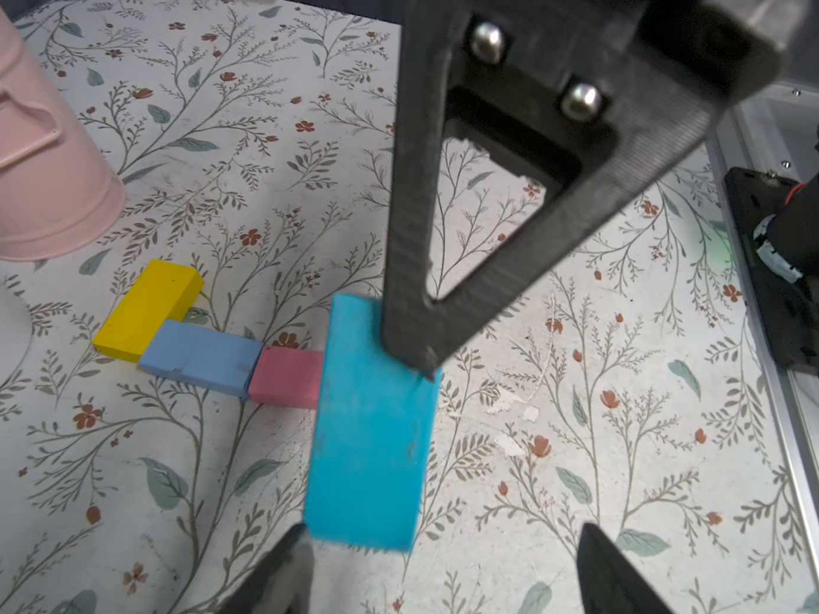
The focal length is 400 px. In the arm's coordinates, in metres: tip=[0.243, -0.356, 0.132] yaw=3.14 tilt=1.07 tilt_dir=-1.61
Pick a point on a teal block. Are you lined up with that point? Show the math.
Teal block: at (368, 425)
Spot straight below the gripper: (425, 576)
Gap right in the picture ≈ -0.020 m
Gap up in the picture ≈ 0.023 m
Picture right, in the arm's axes = (cos(yaw), sin(yaw)) = (cos(3.14), sin(3.14)) = (-1.000, 0.002)
Picture up, in the arm's axes = (-sin(yaw), cos(yaw)) = (-0.002, -1.000)
Move = gap right × picture right + gap up × picture up = -0.020 × (-1.000, 0.002) + 0.023 × (-0.002, -1.000) = (0.020, -0.023) m
Goal = tip + move = (0.243, -0.356) + (0.020, -0.023) = (0.263, -0.379) m
Length of the move = √(0.020² + (-0.023)²) = 0.030 m
Lined up (within 0.02 m)? 0.030 ≥ 0.02, so no
